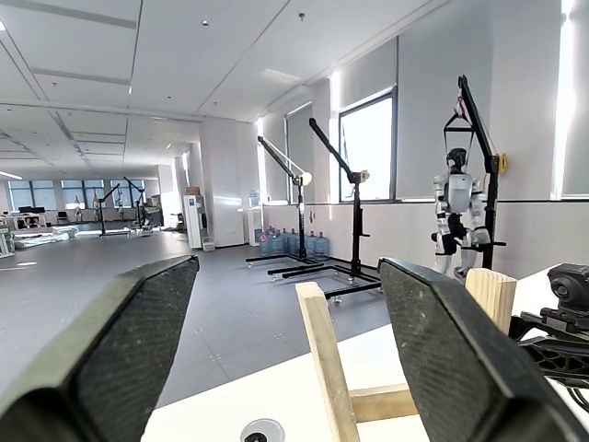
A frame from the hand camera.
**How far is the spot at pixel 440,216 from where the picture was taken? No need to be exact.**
Approx. 1.93 meters

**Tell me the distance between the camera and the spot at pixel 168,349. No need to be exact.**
Approx. 0.08 meters

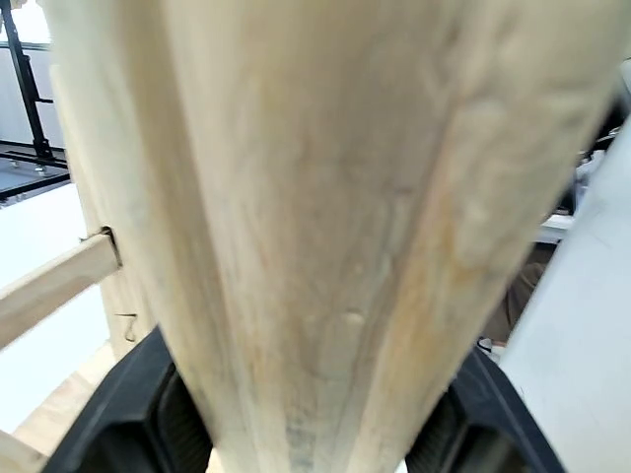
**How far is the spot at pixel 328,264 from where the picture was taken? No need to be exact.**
Approx. 0.07 meters

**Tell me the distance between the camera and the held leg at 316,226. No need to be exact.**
Approx. 0.07 meters

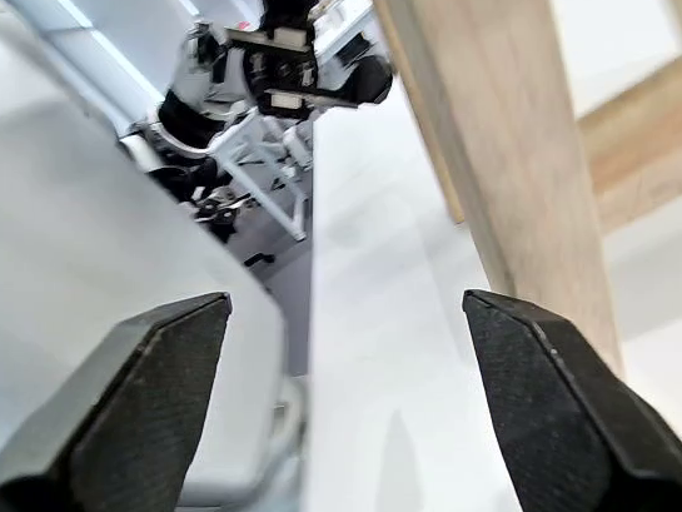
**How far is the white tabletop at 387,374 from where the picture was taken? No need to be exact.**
Approx. 0.25 meters

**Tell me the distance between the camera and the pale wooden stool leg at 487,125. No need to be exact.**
Approx. 0.10 meters

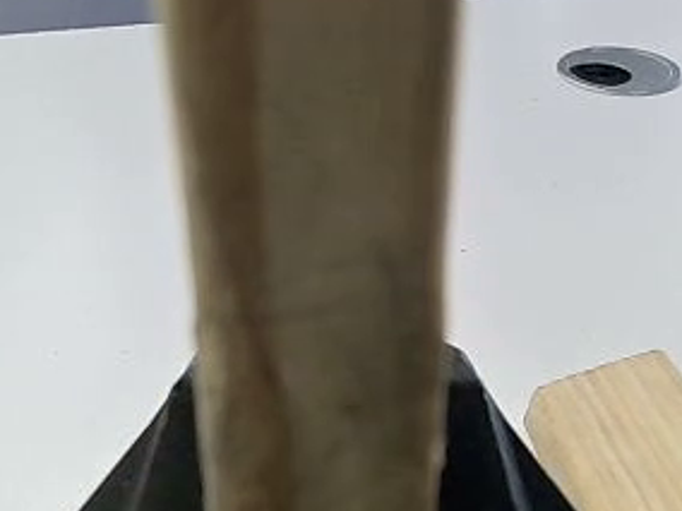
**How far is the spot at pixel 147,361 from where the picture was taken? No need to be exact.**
Approx. 0.18 meters

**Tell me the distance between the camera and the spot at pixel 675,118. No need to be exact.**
Approx. 0.27 meters

